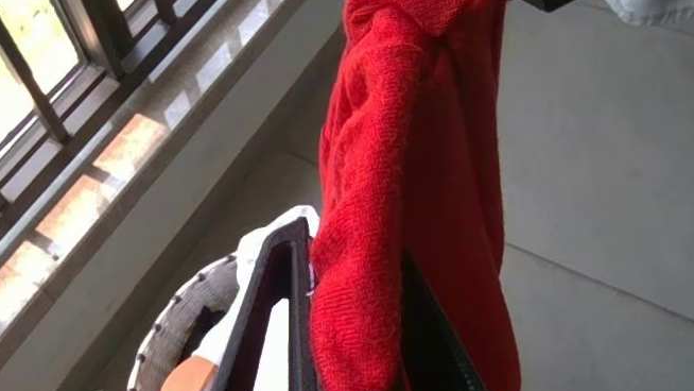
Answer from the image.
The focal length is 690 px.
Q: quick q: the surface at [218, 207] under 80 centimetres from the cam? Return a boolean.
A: false
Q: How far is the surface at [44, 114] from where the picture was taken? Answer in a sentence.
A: The distance between the lens and the surface at [44, 114] is 88.8 centimetres.
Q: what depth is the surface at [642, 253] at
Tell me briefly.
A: The camera depth at the surface at [642, 253] is 117.7 centimetres.
